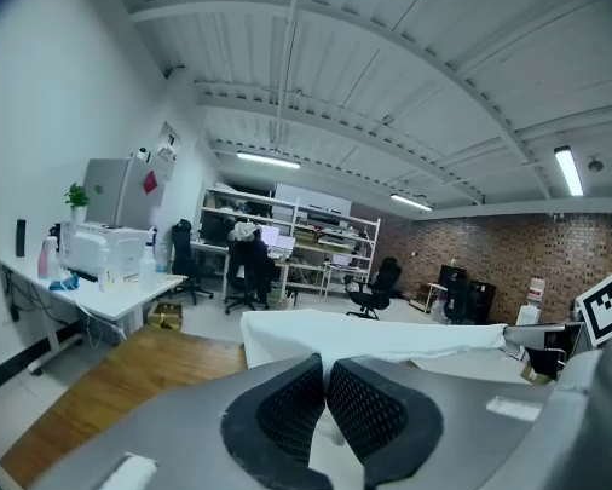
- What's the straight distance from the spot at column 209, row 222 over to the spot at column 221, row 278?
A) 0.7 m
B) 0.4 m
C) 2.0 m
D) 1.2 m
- D)
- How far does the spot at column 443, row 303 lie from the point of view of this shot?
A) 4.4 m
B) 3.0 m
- B)
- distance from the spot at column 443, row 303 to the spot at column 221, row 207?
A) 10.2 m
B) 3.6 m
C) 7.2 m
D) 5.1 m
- D)
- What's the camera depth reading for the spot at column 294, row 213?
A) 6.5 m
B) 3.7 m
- B)
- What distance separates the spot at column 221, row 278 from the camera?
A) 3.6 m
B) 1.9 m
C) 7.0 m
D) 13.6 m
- A)
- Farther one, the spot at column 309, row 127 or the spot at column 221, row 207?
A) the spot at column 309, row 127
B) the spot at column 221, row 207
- B)
